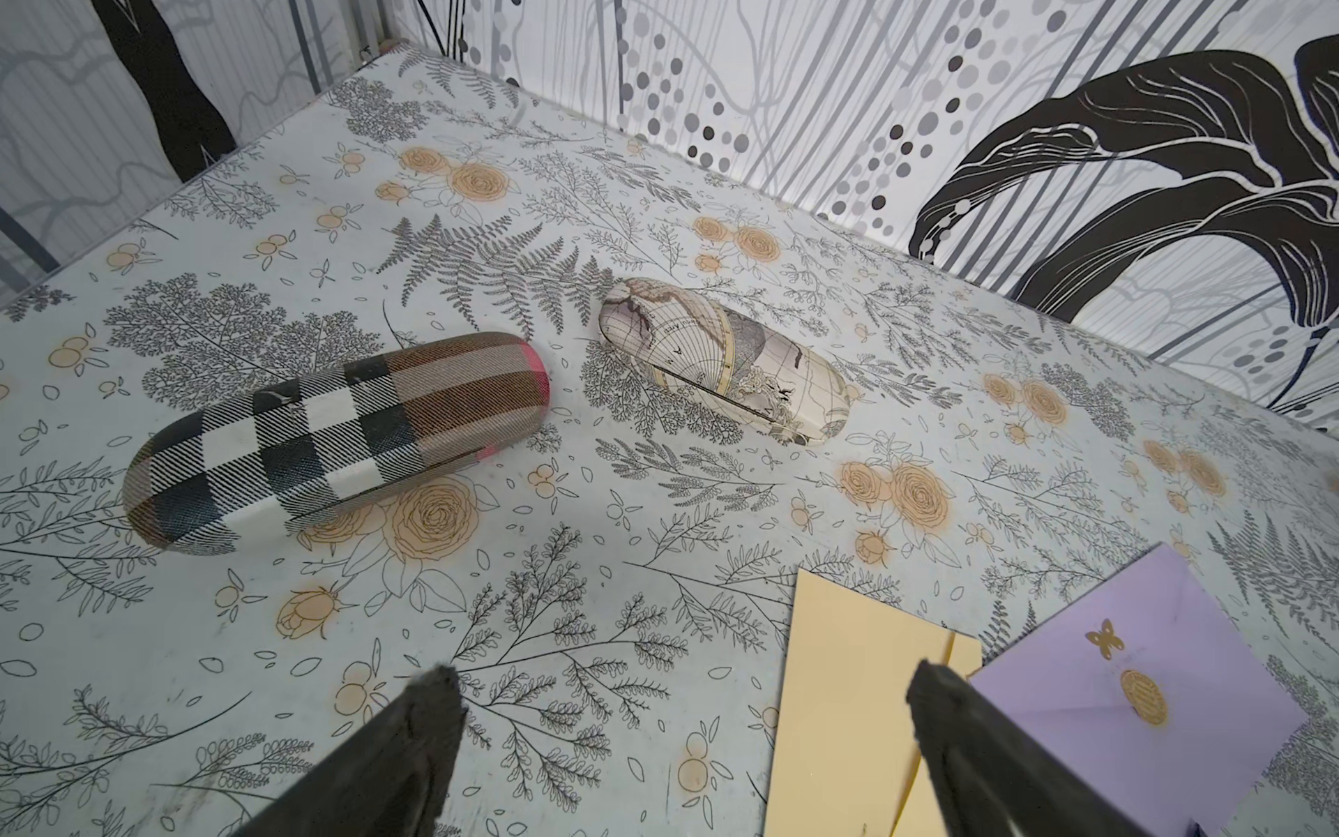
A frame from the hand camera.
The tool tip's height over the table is thirteen centimetres.
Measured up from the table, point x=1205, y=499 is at zero centimetres.
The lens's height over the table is twenty-three centimetres.
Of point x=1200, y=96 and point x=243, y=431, point x=243, y=431 is lower.
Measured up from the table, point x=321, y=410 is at four centimetres.
